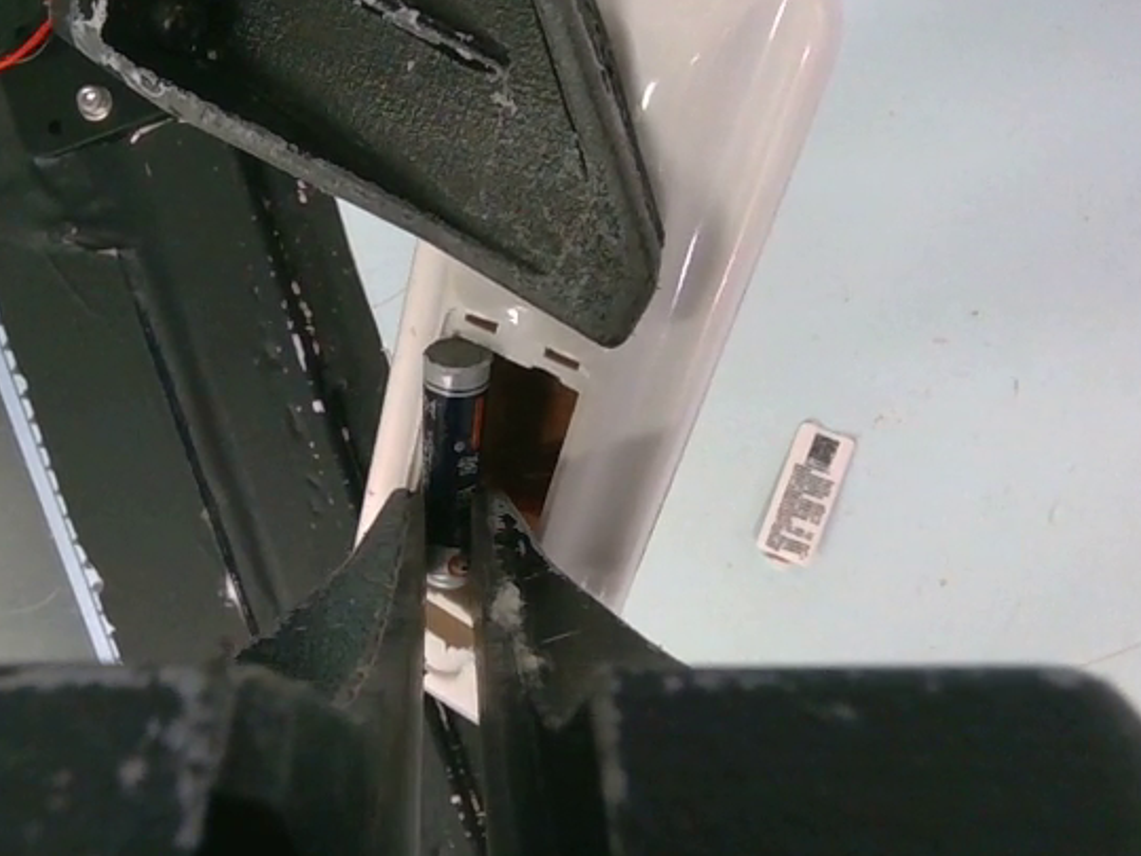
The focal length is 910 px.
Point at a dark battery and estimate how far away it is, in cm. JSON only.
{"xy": [455, 362], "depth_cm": 13.0}
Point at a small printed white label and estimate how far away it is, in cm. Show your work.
Location: (822, 449)
Endpoints: (781, 562), (828, 432)
Size in the image = √((828 − 781)² + (562 − 432)²) = 138 px
Actual size ≈ 5.7 cm
Depth = focal length × actual size / size in the image = 910 × 5.7 / 138 = 37.6 cm
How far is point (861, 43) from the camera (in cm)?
36.4
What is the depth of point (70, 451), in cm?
38.6
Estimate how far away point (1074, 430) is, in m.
0.371
